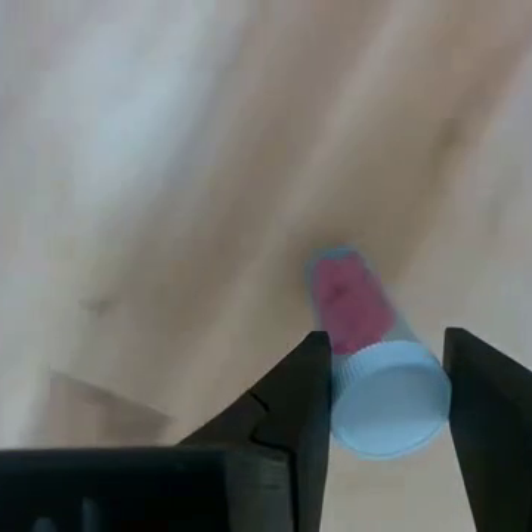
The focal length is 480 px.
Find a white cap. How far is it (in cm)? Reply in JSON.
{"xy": [390, 382], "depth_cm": 9.0}
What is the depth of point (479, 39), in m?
0.144
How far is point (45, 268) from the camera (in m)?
0.135
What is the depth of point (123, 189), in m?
0.135
